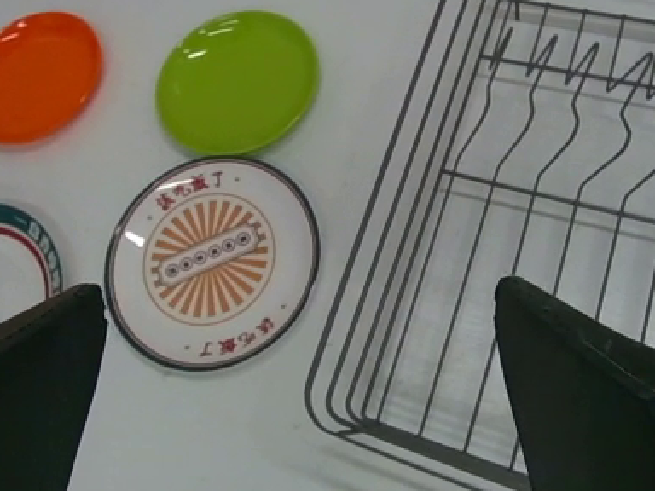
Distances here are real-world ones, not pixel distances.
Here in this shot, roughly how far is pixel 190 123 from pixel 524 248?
303 millimetres

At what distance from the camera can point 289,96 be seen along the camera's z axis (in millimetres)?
582

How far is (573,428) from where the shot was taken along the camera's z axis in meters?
0.103

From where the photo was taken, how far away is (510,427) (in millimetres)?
460

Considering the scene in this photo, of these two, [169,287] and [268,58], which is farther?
[268,58]

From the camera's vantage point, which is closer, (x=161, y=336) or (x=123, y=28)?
(x=161, y=336)

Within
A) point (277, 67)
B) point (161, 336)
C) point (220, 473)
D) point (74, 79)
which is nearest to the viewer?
point (220, 473)

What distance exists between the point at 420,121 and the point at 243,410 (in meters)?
0.267

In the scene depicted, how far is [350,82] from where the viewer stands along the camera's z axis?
580 millimetres

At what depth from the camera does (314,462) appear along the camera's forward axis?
477mm

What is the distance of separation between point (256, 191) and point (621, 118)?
286 mm

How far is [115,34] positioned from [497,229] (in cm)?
41.6

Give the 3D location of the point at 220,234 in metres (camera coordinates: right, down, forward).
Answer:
(-0.086, -0.009, 0.547)

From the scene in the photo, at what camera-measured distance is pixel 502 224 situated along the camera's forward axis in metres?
0.509

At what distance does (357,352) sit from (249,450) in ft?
0.341

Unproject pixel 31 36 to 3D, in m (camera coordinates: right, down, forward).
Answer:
(-0.302, -0.213, 0.671)

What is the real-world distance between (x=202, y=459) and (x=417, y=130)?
11.94 inches

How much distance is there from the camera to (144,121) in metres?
0.608

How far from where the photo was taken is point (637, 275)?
0.476 meters

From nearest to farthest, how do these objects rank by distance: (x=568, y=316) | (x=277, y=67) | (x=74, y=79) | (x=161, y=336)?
(x=568, y=316) → (x=161, y=336) → (x=277, y=67) → (x=74, y=79)

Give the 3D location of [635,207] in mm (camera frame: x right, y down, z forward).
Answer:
(226, -28, 493)

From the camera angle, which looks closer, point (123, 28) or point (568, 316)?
point (568, 316)

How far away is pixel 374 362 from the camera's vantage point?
493 mm
